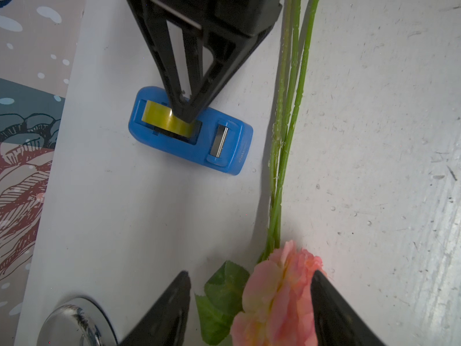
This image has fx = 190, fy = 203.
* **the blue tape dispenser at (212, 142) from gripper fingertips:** 122mm
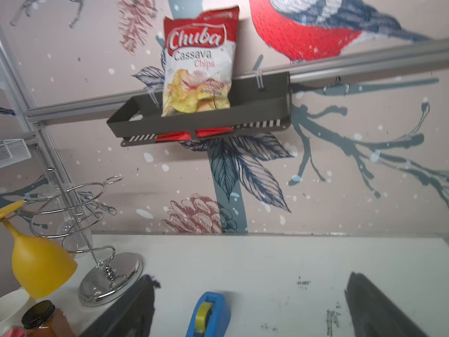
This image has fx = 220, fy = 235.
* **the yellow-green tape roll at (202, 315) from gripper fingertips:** 384mm
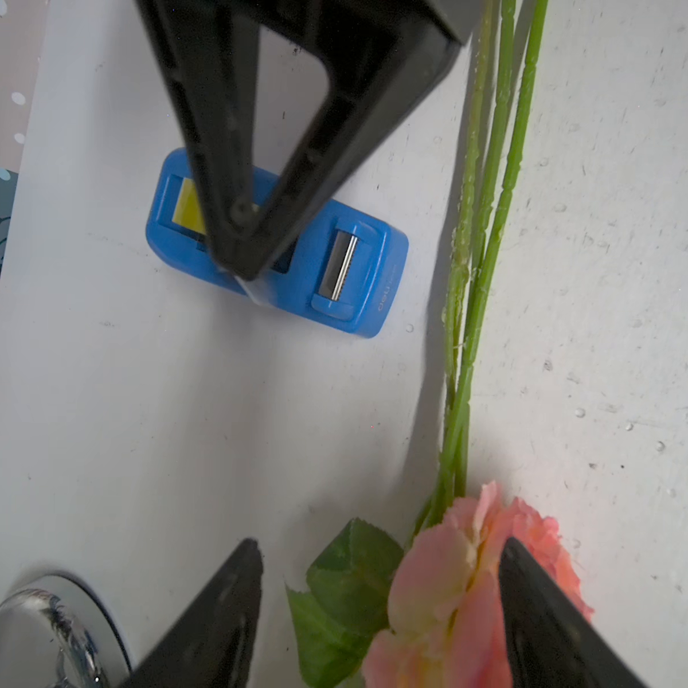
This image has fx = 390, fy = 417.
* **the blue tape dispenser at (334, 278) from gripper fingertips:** 96mm
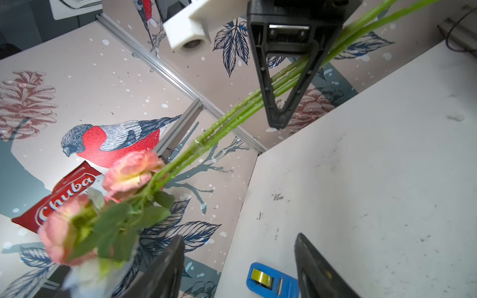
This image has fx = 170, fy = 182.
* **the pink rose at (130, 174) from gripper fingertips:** 158mm
